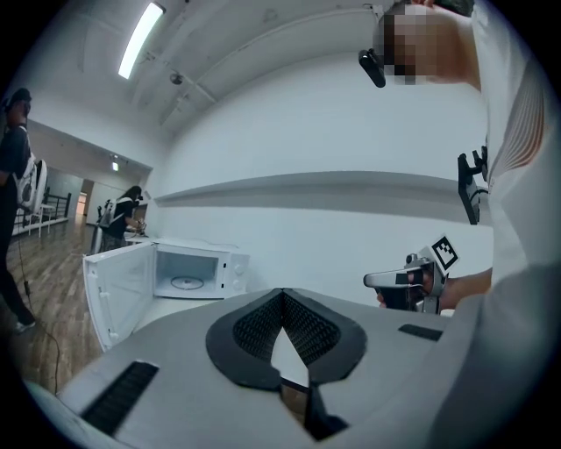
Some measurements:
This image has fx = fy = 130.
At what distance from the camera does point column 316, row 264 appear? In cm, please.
approx. 71.7 cm
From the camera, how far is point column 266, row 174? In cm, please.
approx. 79.2 cm
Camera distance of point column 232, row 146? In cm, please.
approx. 103.8 cm
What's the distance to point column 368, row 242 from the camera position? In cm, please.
approx. 61.4 cm
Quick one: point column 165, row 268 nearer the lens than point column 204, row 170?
yes
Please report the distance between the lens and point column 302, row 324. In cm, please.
approx. 7.2 cm
